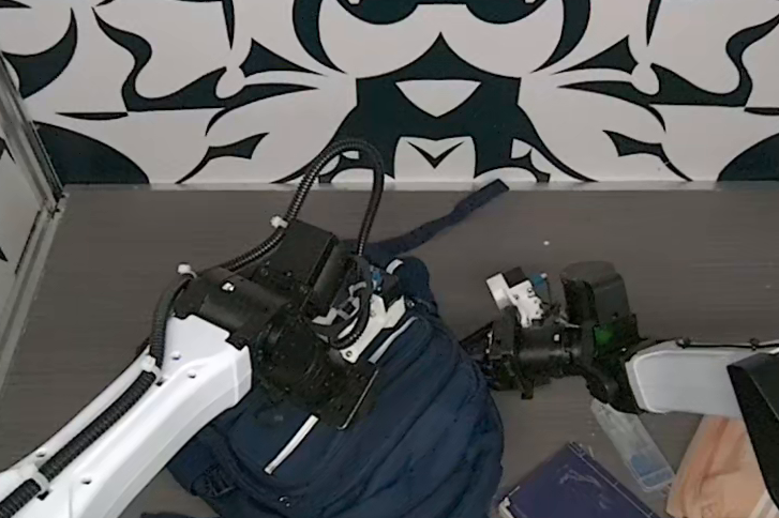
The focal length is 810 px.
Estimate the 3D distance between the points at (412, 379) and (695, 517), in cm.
35.4
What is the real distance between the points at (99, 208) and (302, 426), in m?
0.602
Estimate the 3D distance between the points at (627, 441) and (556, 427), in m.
0.083
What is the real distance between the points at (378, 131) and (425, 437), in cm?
54.7
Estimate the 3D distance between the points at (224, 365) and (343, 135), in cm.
70.7
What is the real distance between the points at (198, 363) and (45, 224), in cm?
85.9
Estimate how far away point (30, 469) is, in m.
0.448
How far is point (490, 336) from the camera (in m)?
0.912
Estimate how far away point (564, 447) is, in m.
0.962
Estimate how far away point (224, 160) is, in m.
1.251
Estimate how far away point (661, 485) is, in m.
0.925
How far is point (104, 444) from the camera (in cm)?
47.8
